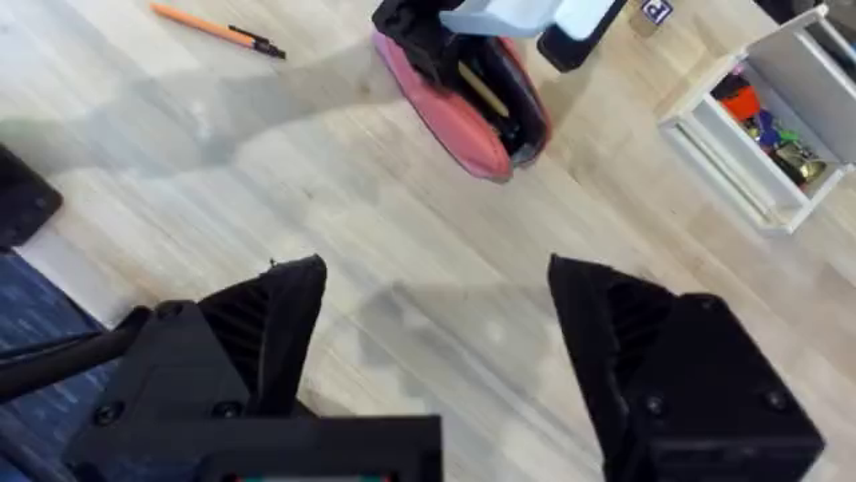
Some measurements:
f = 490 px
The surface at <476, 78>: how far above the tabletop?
6.1 centimeters
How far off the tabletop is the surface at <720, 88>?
3.1 centimeters
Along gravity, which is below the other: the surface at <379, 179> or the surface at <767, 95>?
the surface at <379, 179>
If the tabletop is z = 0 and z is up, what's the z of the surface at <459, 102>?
6.4 centimeters
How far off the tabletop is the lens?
53.7 centimeters
